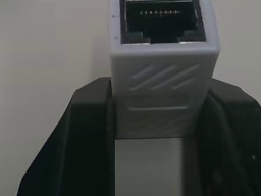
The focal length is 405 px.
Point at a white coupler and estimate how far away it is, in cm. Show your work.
Pixel: (161, 56)
Edges: (112, 63), (216, 60)
Apparent size = sqrt((216 - 112)^2 + (63 - 60)^2) = 104 px
Physical size ≈ 2.0 cm
Depth = focal length * physical size / apparent size = 405 * 2.0 / 104 = 7.8 cm
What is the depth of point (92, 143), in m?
0.07
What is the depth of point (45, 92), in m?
0.11
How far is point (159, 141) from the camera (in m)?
0.10
